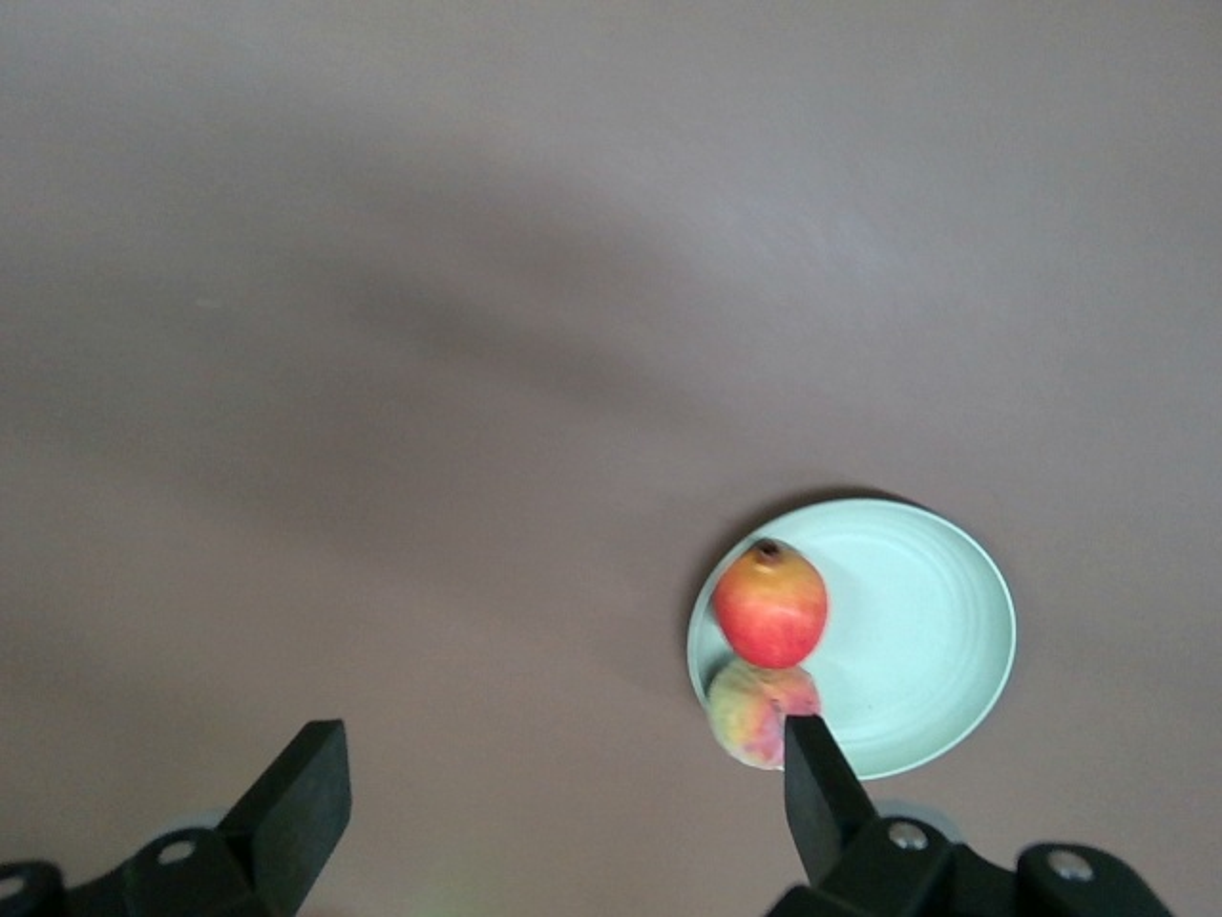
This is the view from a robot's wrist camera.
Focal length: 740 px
### If only the right half of the picture were kept, would the part of the plate @ (x=909, y=663) be cropped out? Answer in JSON.
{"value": "no"}

### Which direction, right or left, would you tug the plate @ (x=909, y=663) to get it nearer the middle of the image? Answer in JSON.
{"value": "left"}

